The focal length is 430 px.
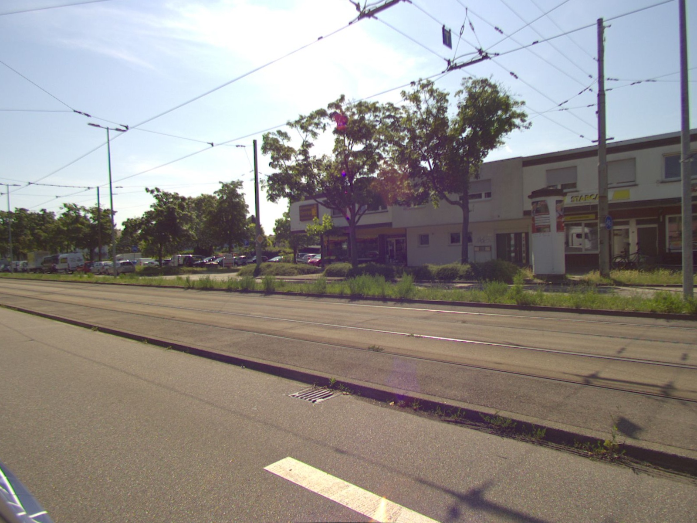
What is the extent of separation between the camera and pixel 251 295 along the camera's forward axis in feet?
55.2

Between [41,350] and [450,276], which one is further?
[450,276]

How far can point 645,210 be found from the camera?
2488cm

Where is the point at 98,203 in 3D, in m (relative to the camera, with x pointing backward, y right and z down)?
(-57.00, -32.87, -7.43)

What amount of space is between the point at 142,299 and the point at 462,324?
13.3 metres

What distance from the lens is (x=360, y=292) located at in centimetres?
1395

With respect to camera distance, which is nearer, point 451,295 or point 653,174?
point 451,295

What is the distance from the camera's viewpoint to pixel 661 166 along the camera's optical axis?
74.5ft

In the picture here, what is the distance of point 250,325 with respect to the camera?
968 cm

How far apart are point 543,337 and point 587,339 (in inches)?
25.0

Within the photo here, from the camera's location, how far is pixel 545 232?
785 inches

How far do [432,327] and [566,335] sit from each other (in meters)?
2.38

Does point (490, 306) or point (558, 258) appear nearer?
point (490, 306)

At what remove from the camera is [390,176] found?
29.9 m

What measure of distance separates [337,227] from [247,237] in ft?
48.2

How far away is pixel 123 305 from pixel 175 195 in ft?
116

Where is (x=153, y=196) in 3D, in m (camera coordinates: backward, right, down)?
(-48.03, -21.59, -6.95)

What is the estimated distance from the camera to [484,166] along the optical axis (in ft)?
94.6

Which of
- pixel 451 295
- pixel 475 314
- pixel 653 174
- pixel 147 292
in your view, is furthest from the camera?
pixel 653 174

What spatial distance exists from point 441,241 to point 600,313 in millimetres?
24238

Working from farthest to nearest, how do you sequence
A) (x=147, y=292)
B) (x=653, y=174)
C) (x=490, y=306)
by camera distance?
(x=653, y=174), (x=147, y=292), (x=490, y=306)

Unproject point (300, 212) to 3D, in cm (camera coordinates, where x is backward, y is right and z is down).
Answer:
(-4051, -445, -439)

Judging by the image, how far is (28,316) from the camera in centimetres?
1365
